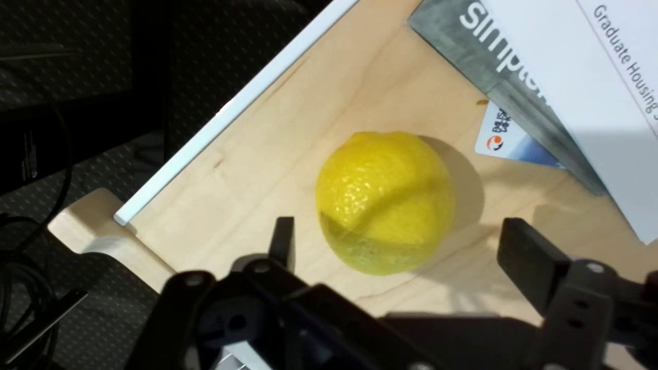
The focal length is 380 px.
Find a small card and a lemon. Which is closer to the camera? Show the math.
Small card: pixel (504, 142), depth ≈ 21.2 cm
Lemon: pixel (384, 194), depth ≈ 15.8 cm
Compare the depths: 15.8 < 21.2
Closer to the camera: lemon
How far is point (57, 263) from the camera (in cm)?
104.9
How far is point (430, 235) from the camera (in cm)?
16.5
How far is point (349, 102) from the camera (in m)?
0.202
